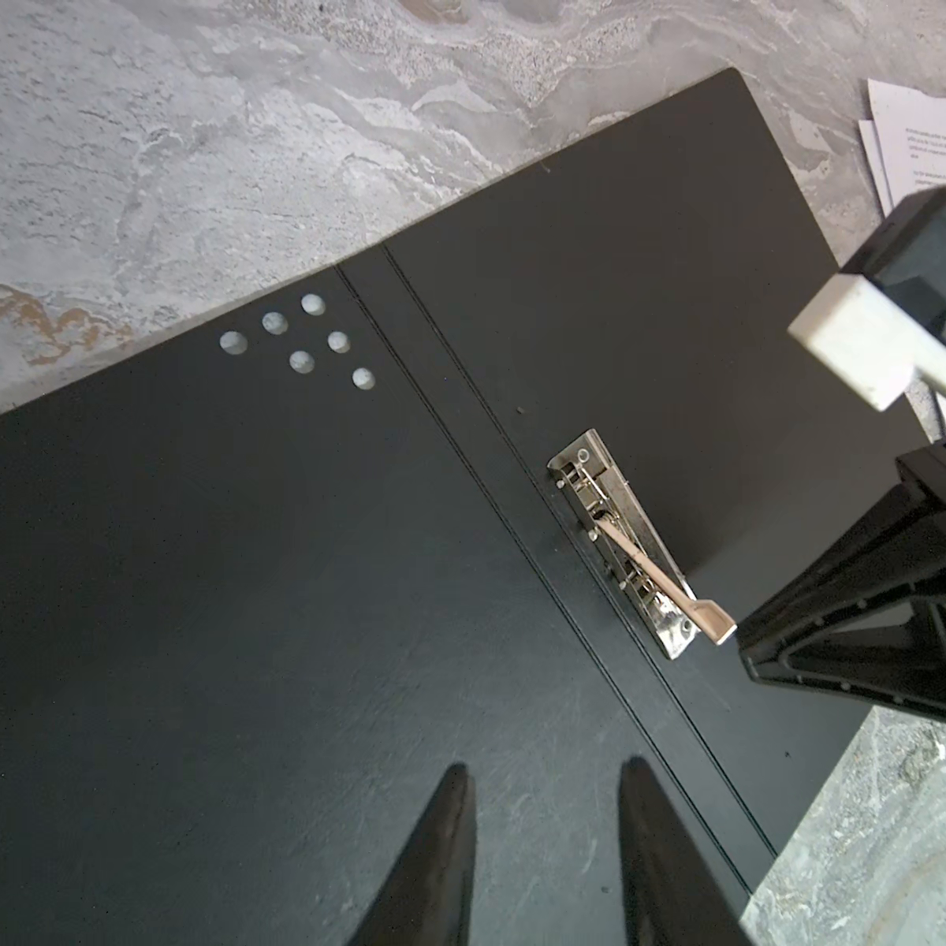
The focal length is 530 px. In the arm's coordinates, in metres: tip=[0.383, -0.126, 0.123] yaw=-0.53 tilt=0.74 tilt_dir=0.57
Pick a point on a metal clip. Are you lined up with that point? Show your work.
Metal clip: at (585, 471)
Where the gripper would land if lowered straight down: (425, 690)
Gap right in the image ≈ 0.064 m
Gap up in the image ≈ 0.080 m
Image right, in the arm's axes = (cos(yaw), sin(yaw)) = (cos(-0.53), sin(-0.53)) = (0.863, -0.506)
Image up, in the arm's axes = (-sin(yaw), cos(yaw)) = (0.506, 0.863)
Move = gap right × image right + gap up × image up = 0.064 × (0.863, -0.506) + 0.080 × (0.506, 0.863) = (0.096, 0.037) m
New position = tip + move = (0.383, -0.126) + (0.096, 0.037) = (0.479, -0.089) m
Length of the move = √(0.096² + 0.037²) = 0.103 m
Lined up (within 0.02 m)? 0.103 ≥ 0.02, so no
